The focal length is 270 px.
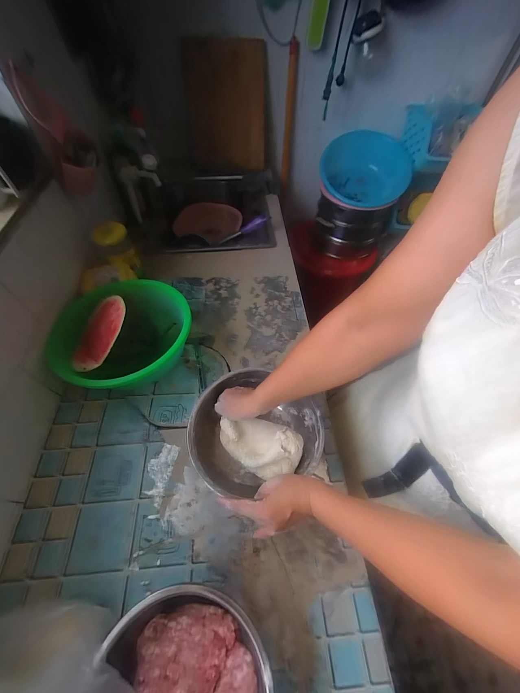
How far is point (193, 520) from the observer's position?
46.5cm

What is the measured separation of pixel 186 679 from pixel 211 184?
1415 mm

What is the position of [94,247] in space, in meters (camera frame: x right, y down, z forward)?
(-0.419, -0.250, 0.678)

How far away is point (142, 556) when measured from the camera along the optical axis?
0.44 metres

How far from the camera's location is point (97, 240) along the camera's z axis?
2.219 ft

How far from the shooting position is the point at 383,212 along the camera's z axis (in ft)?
3.70

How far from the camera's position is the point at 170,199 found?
1.31 metres

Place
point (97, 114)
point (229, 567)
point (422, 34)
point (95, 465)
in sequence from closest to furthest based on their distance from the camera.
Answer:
1. point (229, 567)
2. point (95, 465)
3. point (97, 114)
4. point (422, 34)

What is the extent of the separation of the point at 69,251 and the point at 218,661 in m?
0.81

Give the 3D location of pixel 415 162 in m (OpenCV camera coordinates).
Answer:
(0.637, -0.754, 1.095)

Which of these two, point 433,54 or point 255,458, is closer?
point 255,458

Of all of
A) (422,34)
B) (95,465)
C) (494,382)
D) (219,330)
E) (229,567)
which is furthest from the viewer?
(422,34)

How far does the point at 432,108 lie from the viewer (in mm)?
1032

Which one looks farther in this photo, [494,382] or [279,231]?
[279,231]

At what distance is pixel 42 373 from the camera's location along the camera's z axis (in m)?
0.55

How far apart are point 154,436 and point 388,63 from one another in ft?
4.58

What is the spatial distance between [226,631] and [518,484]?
1.346 ft

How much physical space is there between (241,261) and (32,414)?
2.239ft

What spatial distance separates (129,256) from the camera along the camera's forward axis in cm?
73.6

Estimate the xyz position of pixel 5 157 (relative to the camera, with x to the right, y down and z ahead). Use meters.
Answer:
(-0.505, -0.374, 0.530)

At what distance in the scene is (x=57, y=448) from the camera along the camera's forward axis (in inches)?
20.72

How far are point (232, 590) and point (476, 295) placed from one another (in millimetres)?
507

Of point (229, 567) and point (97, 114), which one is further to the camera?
point (97, 114)
